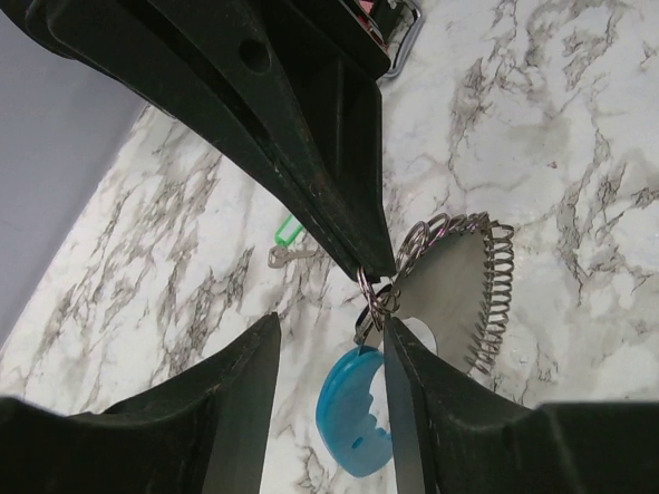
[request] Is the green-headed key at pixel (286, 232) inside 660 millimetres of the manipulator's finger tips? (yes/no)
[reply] Yes
